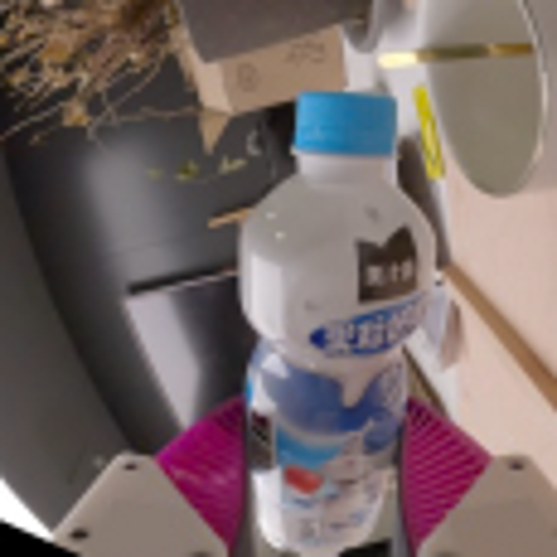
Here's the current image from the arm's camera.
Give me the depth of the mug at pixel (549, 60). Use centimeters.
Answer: 7.3
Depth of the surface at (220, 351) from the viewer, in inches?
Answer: 111.0
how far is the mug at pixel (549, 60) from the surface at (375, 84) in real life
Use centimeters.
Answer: 49.8
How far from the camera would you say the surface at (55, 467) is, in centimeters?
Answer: 223.1
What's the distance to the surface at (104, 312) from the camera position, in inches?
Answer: 111.0
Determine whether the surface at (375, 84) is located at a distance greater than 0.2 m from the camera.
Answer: Yes
